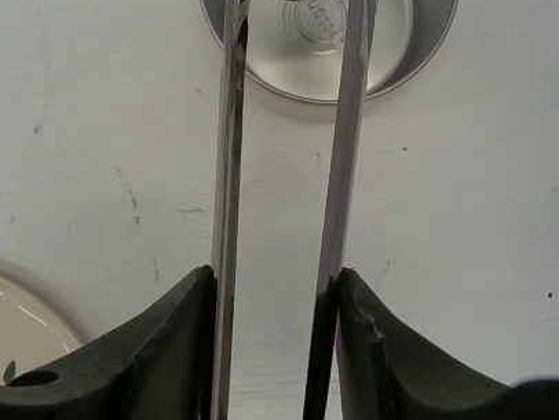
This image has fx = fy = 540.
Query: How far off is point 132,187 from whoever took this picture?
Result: In camera coordinates, point 132,187 has a depth of 12 inches.
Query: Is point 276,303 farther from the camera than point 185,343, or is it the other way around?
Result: Checking point 276,303 against point 185,343, the farther from the camera turns out to be point 276,303.
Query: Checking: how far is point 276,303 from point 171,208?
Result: The real-world distance between point 276,303 and point 171,208 is approximately 3 inches.
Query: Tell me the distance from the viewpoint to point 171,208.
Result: Relative to the camera, point 171,208 sits at a depth of 12 inches.
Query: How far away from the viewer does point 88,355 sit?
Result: Point 88,355 is at a depth of 3 inches.
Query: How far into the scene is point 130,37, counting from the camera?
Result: The camera depth at point 130,37 is 12 inches.
